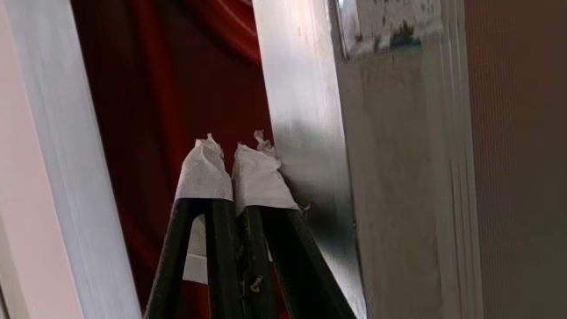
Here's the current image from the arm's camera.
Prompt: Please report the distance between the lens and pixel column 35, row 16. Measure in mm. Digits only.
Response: 318

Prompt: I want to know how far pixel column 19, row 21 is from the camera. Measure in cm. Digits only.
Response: 31.6

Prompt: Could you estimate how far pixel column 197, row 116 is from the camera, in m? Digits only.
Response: 0.507

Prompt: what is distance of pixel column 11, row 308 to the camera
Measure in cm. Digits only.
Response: 52.8

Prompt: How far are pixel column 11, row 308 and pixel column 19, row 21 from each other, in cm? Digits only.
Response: 33.4

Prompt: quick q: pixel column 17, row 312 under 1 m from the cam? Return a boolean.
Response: True

